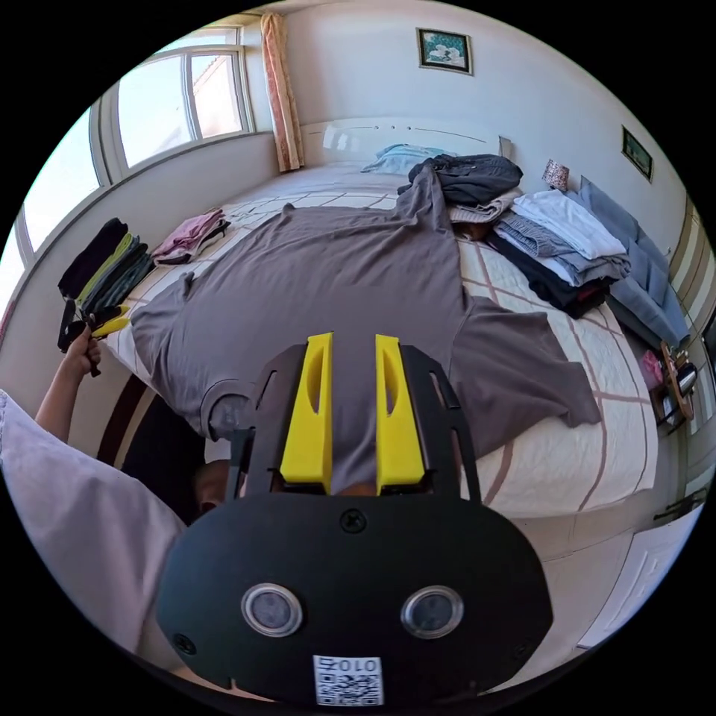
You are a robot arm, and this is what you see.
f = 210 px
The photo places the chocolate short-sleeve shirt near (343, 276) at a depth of 35.9 cm.
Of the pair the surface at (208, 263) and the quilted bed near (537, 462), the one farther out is the surface at (208, 263).
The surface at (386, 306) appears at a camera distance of 31.3 cm.
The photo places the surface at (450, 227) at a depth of 46.2 cm.
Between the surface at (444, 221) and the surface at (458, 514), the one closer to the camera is the surface at (458, 514).
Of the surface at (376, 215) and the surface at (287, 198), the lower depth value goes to the surface at (376, 215).
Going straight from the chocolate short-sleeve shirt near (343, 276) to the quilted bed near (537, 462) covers 41.3 cm.
